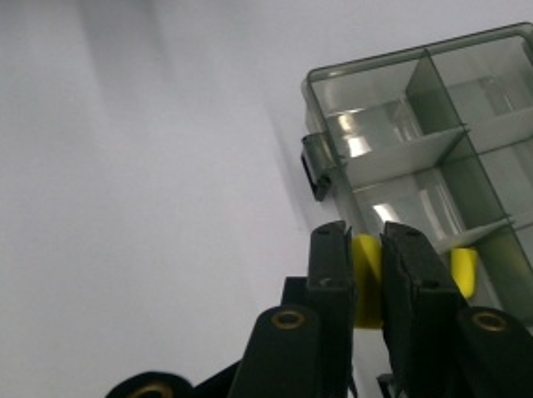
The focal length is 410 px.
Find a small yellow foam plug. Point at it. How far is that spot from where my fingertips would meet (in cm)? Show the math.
Where the fingertips would meet: pixel (355, 247), depth ≈ 11.2 cm
Small yellow foam plug: pixel (365, 247), depth ≈ 9.2 cm
Ahead = object depth - fingertip depth = 9.2 - 11.2 = -2.0 cm
Right of the fingertips ≈ 0.1 cm
Down from the fingertips ≈ -0.1 cm
Total distance = √(ahead² + right² + down²) = √((-2.0)² + 0.1² + (-0.1)²) = 2.0 cm
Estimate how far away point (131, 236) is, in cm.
20.8
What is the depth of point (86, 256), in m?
0.203
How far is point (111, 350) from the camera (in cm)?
19.2
